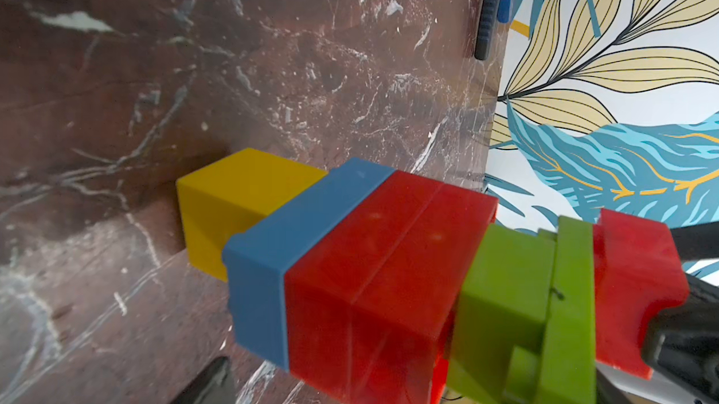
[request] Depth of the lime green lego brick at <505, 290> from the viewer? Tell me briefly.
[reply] Depth: 9.2 centimeters.
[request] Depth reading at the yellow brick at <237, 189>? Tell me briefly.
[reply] It's 12.5 centimeters away.
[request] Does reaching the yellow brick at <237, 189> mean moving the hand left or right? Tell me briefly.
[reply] Confirmed: left.
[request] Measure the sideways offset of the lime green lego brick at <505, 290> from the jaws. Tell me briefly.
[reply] It's 2.6 centimeters to the right.
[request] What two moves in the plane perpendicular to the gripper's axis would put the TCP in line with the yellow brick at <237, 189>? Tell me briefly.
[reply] You'd move 5.1 centimeters to the left and 2.1 centimeters up.
